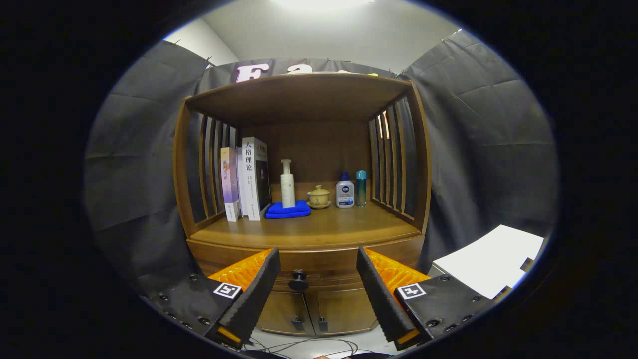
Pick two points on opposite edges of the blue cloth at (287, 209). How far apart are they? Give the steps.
Real size ≈ 12.1 cm
Opposite edges: (267, 211), (309, 207)
Size in the image = √((309 - 267)² + (211 - 207)²) = 42 px
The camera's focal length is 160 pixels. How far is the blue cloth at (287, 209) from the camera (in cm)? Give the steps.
Depth = focal length × real size / size in the image = 160 × 12.1 / 42 = 46.1 cm
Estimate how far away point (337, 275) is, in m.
0.27
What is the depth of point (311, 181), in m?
0.61
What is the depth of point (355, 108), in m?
0.45
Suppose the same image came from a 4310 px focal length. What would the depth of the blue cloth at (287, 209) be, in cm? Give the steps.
Depth = focal length × real size / size in the image = 4310 × 12.1 / 42 = 1241.7 cm
